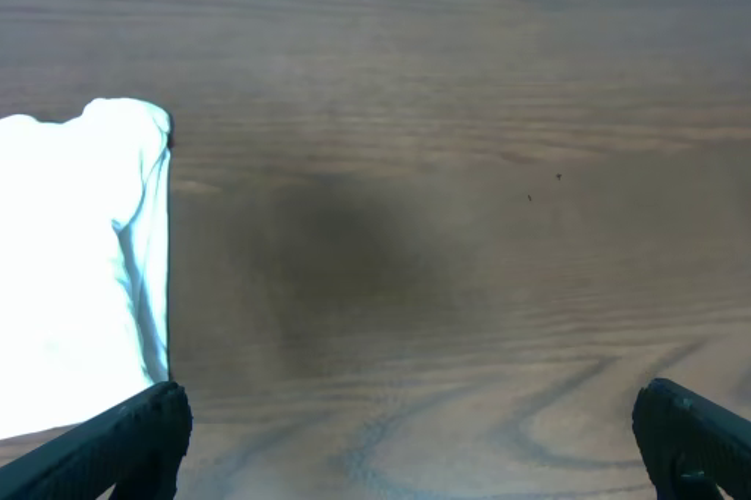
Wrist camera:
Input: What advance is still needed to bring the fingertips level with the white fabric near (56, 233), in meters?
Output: approximately 0.210 m
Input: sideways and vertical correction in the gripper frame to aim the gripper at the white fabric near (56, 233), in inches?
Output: left: 9.3 in / down: 2.5 in
